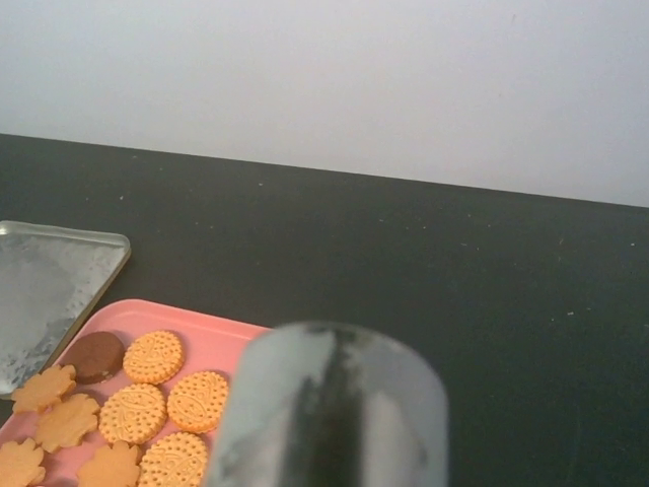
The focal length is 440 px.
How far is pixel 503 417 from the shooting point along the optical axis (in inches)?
12.77

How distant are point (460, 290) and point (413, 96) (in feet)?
0.77

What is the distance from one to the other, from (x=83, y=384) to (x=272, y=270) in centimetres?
18.9

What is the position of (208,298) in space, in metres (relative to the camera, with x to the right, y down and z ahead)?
(-0.109, 0.052, 0.411)

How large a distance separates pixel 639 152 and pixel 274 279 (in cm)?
42.9

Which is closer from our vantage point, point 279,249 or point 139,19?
point 279,249

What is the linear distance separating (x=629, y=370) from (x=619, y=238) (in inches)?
6.81

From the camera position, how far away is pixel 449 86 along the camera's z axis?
49.0 cm

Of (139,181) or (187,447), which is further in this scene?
(139,181)

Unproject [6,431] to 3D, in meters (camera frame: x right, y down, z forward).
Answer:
(-0.226, 0.134, 0.304)

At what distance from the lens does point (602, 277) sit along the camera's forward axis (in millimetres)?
429

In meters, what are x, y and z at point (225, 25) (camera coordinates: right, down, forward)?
(-0.113, -0.249, 0.498)

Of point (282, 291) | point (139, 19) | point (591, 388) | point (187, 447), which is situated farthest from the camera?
point (139, 19)

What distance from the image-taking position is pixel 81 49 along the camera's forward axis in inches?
21.87

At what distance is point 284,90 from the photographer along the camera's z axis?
0.54 meters

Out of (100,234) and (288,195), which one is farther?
(288,195)

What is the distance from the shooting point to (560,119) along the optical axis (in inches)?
19.24

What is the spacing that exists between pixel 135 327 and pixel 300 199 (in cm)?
23.6

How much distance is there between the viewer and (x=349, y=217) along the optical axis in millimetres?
500

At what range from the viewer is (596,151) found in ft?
1.65

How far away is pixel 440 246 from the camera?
1.520 ft

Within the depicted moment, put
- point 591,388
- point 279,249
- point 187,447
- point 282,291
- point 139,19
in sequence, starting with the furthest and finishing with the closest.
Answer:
point 139,19 > point 279,249 > point 282,291 > point 591,388 > point 187,447

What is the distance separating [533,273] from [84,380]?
0.41 meters
